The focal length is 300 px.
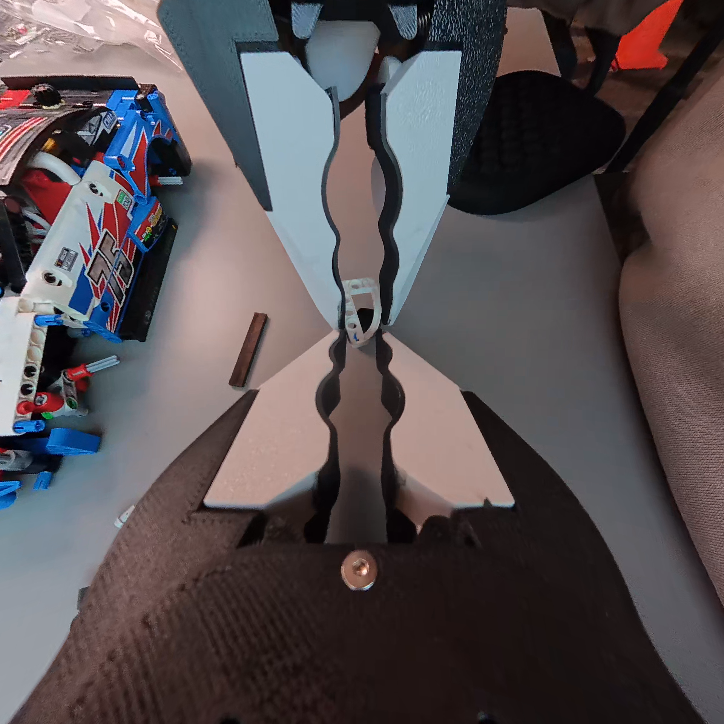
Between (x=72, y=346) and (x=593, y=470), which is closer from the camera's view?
(x=593, y=470)

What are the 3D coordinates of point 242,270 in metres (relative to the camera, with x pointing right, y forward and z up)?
(-0.081, 0.205, 0.061)

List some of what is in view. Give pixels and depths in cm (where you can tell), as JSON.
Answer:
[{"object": "plain pale grey table", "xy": [490, 313], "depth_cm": 19.2}, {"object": "black mesh-backed chair", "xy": [536, 144]}, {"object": "grey-brown upholstered seat", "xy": [681, 313], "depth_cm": 13.6}, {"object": "clear plastic parts bag", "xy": [78, 27]}]

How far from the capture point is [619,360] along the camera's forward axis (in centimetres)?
17.8

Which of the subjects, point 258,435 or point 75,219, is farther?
point 75,219

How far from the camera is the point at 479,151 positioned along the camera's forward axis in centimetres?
22.7

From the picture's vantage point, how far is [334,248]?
0.392ft

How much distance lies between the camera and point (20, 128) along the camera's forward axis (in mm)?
153

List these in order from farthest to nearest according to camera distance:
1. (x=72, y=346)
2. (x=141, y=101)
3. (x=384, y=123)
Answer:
(x=141, y=101)
(x=72, y=346)
(x=384, y=123)

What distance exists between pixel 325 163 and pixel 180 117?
28.2 cm

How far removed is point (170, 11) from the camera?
0.250 ft

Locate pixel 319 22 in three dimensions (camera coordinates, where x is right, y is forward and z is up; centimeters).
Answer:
(-1.3, 9.5, 10.7)

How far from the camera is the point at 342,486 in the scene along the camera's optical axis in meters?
0.149

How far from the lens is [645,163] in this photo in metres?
0.177

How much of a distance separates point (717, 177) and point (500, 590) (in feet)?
0.657

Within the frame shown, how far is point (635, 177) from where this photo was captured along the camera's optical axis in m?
0.187

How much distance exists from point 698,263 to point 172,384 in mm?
263

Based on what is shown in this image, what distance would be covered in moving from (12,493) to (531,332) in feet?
0.909
